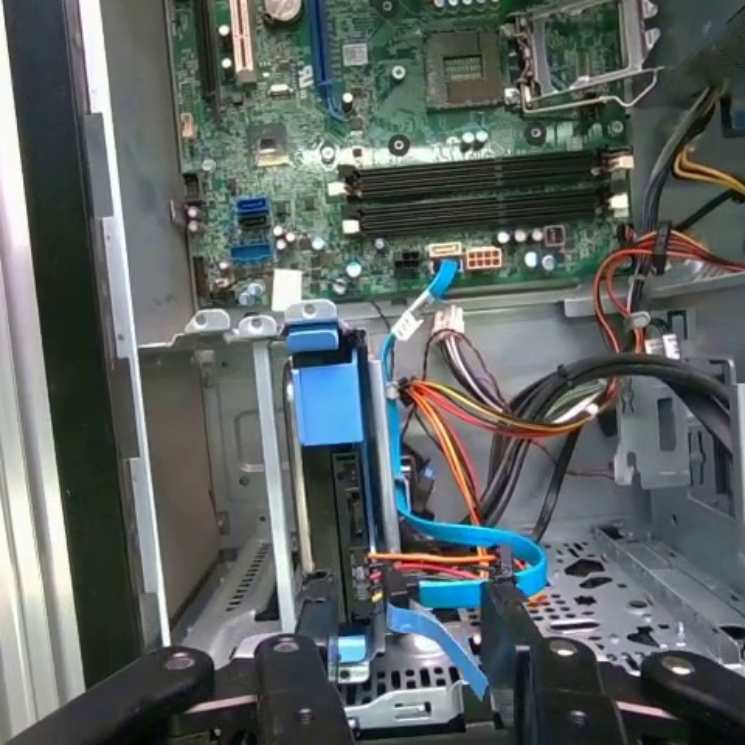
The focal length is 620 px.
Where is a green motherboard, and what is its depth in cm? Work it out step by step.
Location: (359, 148)
Endpoints: (181, 154), (627, 139)
Size in the image = sqrt((627 - 181)**2 + (154 - 139)**2) = 446 px
Real size ~ 25.0 cm
Distance = focal length * real size / size in the image = 620 * 25.0 / 446 = 34.8 cm
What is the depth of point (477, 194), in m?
0.342
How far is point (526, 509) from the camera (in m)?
0.366
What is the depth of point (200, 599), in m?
0.281
